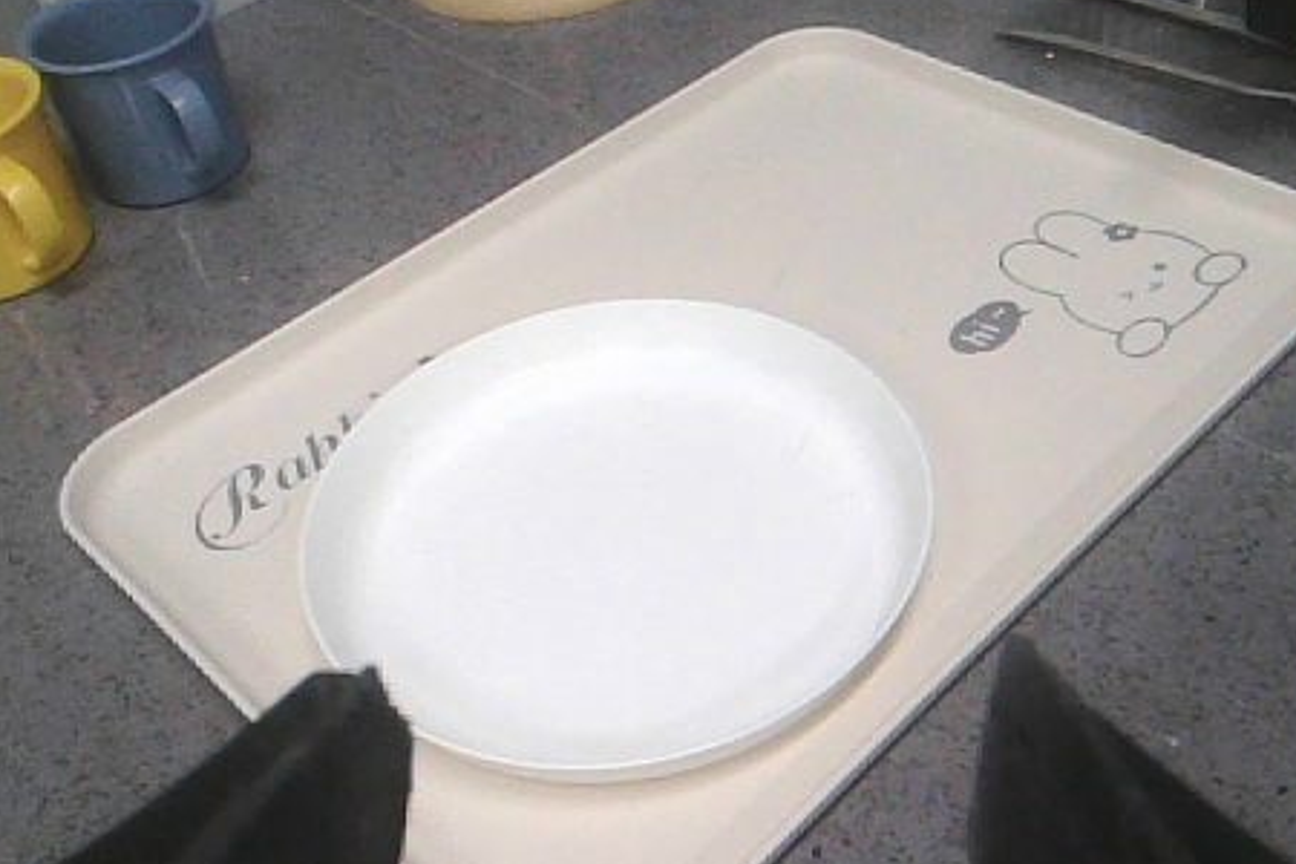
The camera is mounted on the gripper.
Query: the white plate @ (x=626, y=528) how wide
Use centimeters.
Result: approx. 18.4 centimeters
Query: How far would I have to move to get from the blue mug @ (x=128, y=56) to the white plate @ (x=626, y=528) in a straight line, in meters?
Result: approx. 0.321 meters
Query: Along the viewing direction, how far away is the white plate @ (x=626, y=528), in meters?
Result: approx. 0.426 meters
